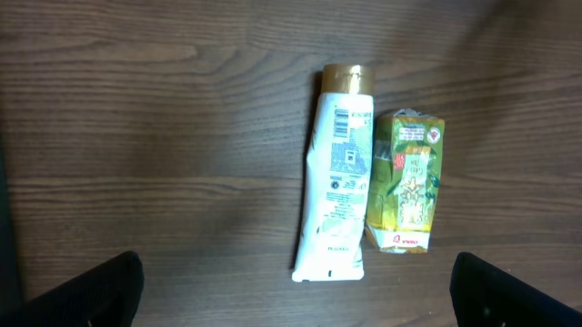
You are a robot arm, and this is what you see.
1. Relative to the gripper, how far over to the left or right is the tube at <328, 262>? Tell me briefly.
It comes to 3.6 cm to the right.
2. How far are you from the packet at <405, 182>? Measure from the fingertips. Tell me briefly.
19.3 cm in a straight line.
3. What is the projected distance from the fingertips to the tube along the approach direction? Tell me briefly.
14.5 cm along the approach axis.
